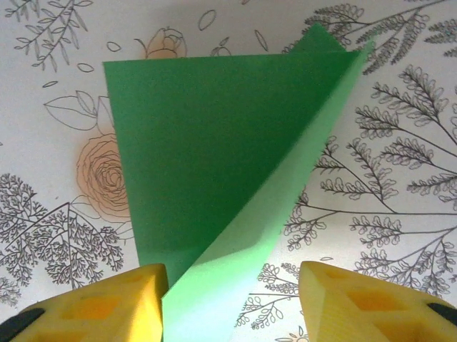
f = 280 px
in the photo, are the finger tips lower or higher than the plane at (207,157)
Lower.
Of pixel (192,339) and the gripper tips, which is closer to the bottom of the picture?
Pixel (192,339).
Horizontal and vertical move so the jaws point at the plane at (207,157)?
10 mm to the left; 32 mm up.
